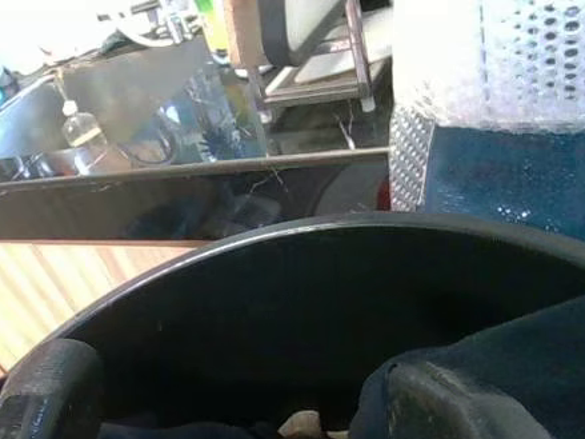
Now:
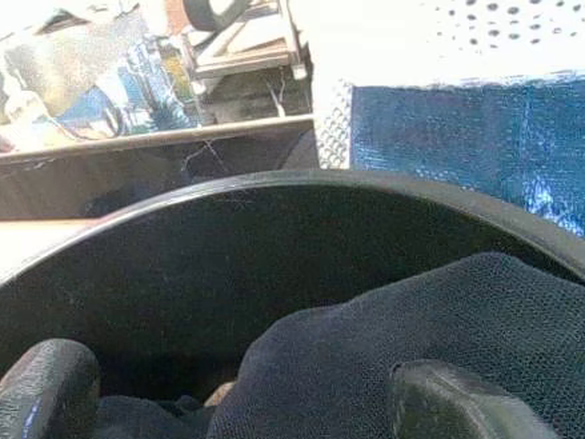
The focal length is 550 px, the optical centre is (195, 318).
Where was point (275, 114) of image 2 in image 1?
[344, 146]
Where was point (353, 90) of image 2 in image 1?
[436, 129]
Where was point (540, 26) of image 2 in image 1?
out of view
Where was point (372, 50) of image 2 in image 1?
[461, 93]
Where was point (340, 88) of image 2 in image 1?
[415, 125]
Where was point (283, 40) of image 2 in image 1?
[353, 73]
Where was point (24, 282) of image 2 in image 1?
[117, 311]
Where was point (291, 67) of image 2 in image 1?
[360, 100]
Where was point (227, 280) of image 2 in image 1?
[310, 315]
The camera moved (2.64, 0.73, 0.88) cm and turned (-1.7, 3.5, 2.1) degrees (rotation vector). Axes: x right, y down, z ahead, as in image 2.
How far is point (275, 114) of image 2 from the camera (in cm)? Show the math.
Same point in image 1: (344, 146)
Lens distortion: small
Corrected for the turn = (344, 146) rotated by (1.7, -3.5, -2.1) degrees = (303, 126)
Shift in x = 303 - 275 = 28 px
Pixels from centre = 303 - 195 = 108 px
Depth = (focal length * move right - pixels from centre * move ahead) / shift = (550 * 2.64 - 108 * 0.88) / 28 = (1452 - 95.04) / 28 = 1356.96 / 28 = 48.5 cm
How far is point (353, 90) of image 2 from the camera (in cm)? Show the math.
Same point in image 1: (436, 129)
Lens distortion: small
Corrected for the turn = (436, 129) rotated by (1.7, -3.5, -2.1) degrees = (392, 107)
Shift in x = 392 - 353 = 39 px
Pixels from centre = 392 - 195 = 197 px
Depth = (focal length * move right - pixels from centre * move ahead) / shift = (550 * 2.64 - 197 * 0.88) / 39 = (1452 - 173.36) / 39 = 1278.64 / 39 = 32.8 cm
